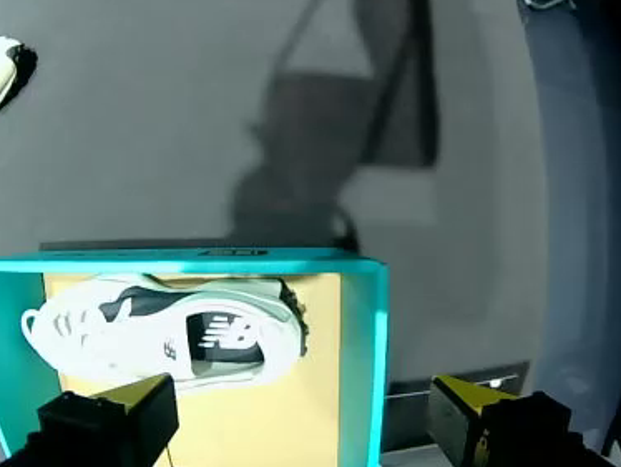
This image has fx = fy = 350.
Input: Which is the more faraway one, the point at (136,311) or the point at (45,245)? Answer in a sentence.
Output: Comparing how far the point at (136,311) and the point at (45,245) are from the camera, the farther is the point at (45,245).
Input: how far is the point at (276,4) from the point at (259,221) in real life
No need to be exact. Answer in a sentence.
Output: Taking depth into account, the point at (259,221) and the point at (276,4) are 27 centimeters apart.
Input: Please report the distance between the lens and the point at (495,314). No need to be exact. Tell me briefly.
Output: The point at (495,314) is at a depth of 39 centimeters.
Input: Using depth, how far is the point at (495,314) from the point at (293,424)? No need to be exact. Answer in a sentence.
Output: A string stretched from the point at (495,314) to the point at (293,424) would measure 28 centimeters.
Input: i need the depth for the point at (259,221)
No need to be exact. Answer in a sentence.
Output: The camera sees the point at (259,221) at a depth of 36 centimeters.
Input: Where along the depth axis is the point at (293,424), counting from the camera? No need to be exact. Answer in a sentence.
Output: The distance between the lens and the point at (293,424) is 36 centimeters.
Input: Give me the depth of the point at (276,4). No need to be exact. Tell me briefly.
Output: The camera depth at the point at (276,4) is 36 centimeters.
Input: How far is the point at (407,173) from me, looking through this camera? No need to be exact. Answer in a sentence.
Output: From the viewpoint of this photo, the point at (407,173) is 38 centimeters away.
